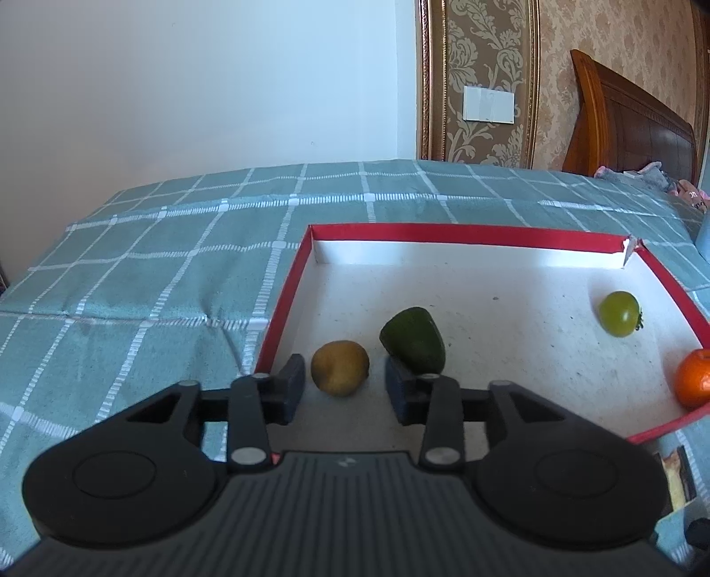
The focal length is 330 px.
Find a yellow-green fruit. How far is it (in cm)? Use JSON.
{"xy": [341, 363], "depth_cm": 15.5}
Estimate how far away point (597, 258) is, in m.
0.246
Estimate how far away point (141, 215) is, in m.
0.387
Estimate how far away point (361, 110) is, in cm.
71.9
